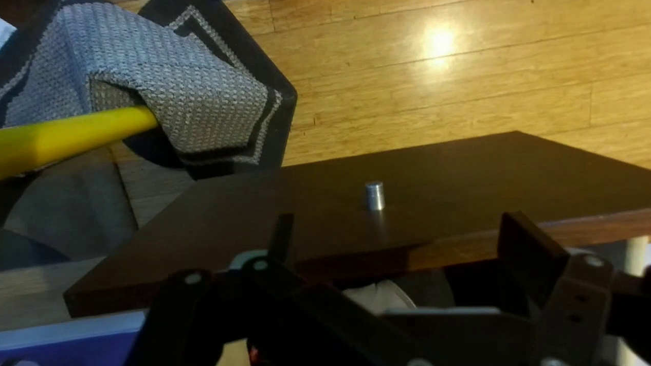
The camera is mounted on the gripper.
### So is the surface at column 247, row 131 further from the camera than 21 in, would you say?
Yep

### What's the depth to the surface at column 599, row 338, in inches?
Roughly 3.1 in.

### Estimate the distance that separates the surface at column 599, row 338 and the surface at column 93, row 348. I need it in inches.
About 59.8 in apart.

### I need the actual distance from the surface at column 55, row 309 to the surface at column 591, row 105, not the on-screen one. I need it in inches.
It's about 74.0 in.

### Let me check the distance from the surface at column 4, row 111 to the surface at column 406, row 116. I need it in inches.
It comes to 46.3 in.

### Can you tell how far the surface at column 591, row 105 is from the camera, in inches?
Around 45.0 in.

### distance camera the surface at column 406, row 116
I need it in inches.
Estimated at 45.1 in.

